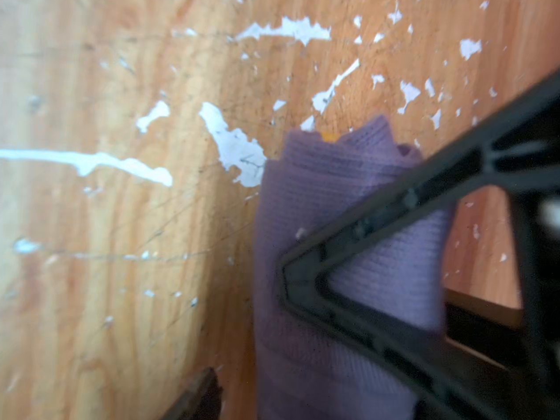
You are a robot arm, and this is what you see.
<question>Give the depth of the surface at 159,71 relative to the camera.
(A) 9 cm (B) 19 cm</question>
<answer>A</answer>
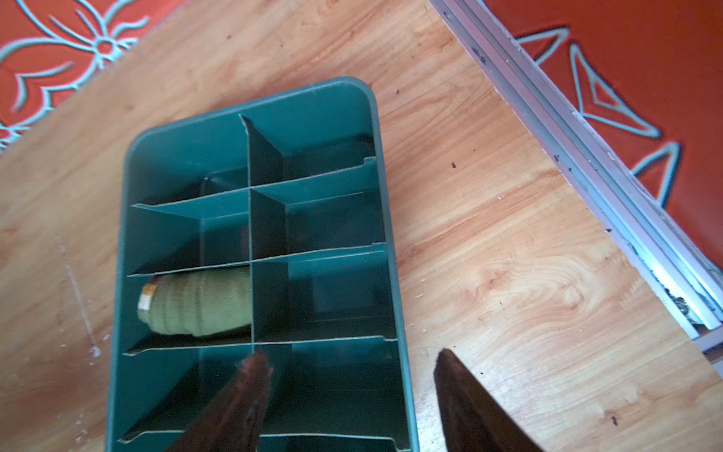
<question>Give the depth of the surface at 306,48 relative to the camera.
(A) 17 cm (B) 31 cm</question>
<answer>B</answer>
